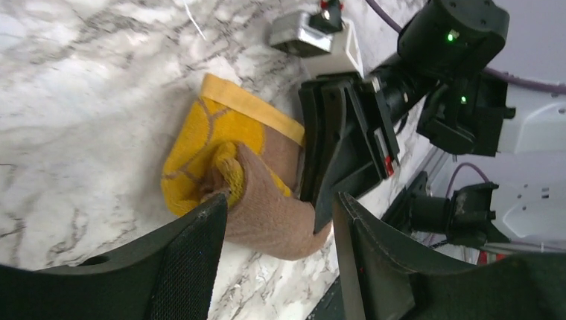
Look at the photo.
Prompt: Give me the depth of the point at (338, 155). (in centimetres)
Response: 27.1 centimetres.

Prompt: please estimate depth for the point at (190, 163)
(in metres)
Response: 0.206 metres.

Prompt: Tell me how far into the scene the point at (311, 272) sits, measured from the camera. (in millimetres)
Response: 346 millimetres.

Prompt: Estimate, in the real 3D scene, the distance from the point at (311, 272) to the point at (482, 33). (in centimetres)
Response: 27.1 centimetres.

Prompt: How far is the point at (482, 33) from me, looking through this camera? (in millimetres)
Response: 237 millimetres.

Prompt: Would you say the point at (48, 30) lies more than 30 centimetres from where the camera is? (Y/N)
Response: N.

